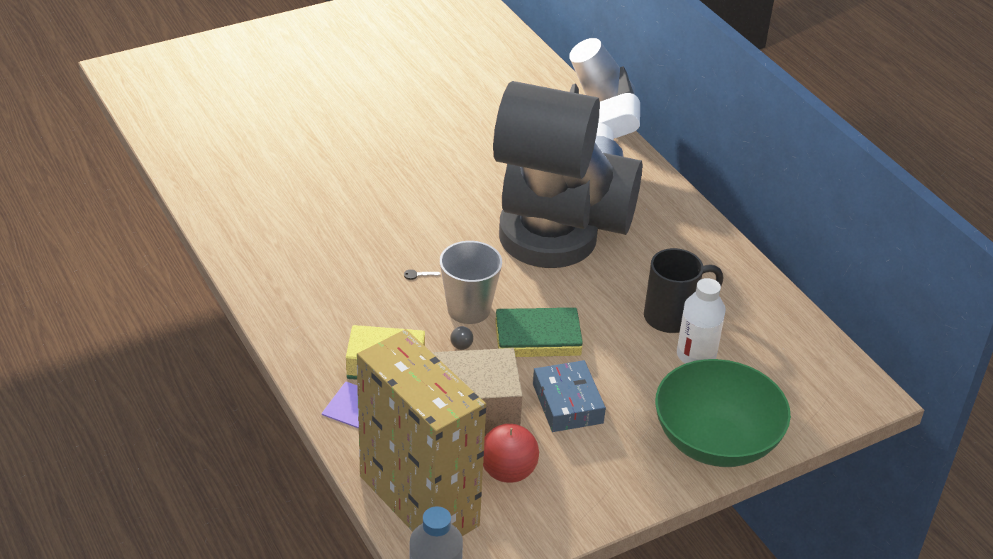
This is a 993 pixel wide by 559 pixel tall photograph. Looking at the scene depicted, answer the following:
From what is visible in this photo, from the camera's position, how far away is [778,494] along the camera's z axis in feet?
7.958

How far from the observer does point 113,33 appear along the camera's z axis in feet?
11.819

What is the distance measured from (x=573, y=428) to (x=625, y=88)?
23.71 inches

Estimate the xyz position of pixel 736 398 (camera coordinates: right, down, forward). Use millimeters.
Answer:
(304, 150, 1895)

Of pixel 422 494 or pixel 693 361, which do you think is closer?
pixel 422 494

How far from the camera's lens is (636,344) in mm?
1989

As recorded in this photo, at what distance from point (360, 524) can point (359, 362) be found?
0.691 feet

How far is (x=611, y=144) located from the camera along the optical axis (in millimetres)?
2145

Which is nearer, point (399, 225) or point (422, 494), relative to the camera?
point (422, 494)

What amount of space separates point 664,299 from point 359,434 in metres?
0.470

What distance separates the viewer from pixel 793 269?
2198mm

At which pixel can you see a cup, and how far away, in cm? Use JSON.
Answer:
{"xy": [469, 279], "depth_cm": 203.1}

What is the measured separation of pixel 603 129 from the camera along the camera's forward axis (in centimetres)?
218.4

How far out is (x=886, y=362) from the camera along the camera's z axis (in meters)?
2.065

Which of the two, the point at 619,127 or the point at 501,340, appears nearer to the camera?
the point at 501,340

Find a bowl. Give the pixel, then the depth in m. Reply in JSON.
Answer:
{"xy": [722, 412], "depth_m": 1.894}

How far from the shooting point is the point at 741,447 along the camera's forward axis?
6.075 ft

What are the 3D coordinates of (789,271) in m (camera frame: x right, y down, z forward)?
(0.431, -0.012, 2.210)

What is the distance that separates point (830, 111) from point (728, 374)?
1.341 feet
